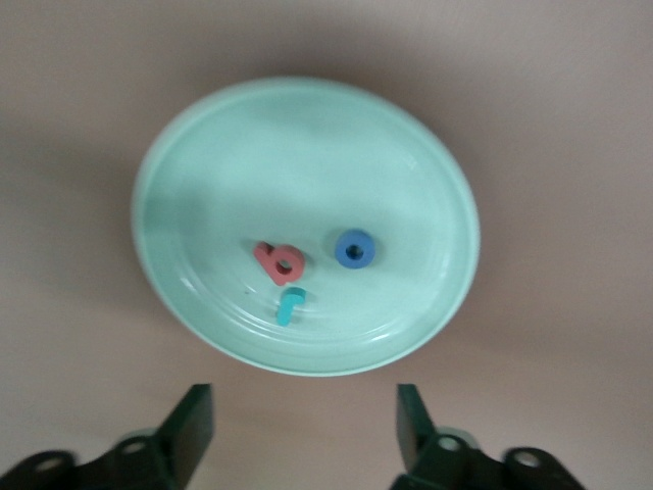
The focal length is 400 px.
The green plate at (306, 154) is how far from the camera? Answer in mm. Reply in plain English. The green plate at (306, 154) sits 223 millimeters from the camera.
